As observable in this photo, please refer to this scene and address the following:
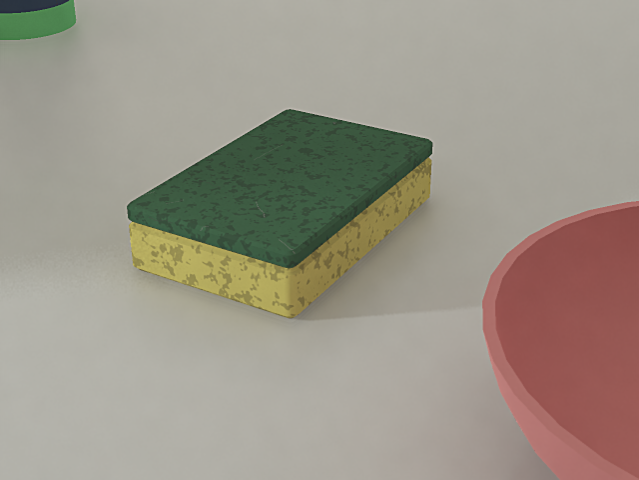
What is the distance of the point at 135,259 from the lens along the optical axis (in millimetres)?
339

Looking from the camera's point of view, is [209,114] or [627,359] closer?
[627,359]

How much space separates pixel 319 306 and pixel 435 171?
0.111 metres

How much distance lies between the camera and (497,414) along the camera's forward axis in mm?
274

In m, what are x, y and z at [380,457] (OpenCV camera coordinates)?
(0.016, 0.055, 0.259)

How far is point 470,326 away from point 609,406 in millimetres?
55

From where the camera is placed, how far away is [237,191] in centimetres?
33.9

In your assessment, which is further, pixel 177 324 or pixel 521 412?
pixel 177 324

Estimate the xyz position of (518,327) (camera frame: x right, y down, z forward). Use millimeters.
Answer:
(51, 22, 260)

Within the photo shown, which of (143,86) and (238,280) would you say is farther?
(143,86)

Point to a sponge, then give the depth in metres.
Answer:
(281, 209), 0.327 metres

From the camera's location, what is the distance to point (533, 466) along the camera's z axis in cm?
25.6

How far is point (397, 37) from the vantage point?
0.566 m

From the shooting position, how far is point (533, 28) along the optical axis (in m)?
0.579

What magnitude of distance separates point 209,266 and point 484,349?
8.9 centimetres

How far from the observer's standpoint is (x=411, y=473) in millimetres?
254

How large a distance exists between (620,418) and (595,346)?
0.072ft

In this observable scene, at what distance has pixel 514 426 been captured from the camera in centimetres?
27.0
